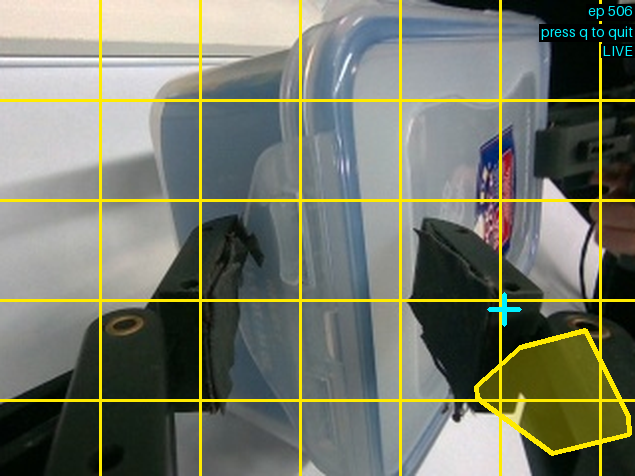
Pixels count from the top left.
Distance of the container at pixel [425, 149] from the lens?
Looking through the camera, the container at pixel [425, 149] is about 13.2 centimetres away.

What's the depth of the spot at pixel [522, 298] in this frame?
From where the picture was taken, the spot at pixel [522, 298] is about 7.4 centimetres away.

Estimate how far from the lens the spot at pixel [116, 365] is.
The spot at pixel [116, 365] has a depth from the camera of 6.0 centimetres.

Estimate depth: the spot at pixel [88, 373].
From the viewpoint of this photo, the spot at pixel [88, 373] is 5.8 centimetres away.

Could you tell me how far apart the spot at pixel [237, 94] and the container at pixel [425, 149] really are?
The distance separating the spot at pixel [237, 94] and the container at pixel [425, 149] is roughly 5.9 centimetres.

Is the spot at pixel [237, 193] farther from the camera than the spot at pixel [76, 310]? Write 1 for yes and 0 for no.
0

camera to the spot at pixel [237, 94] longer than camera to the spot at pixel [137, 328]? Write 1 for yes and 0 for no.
1

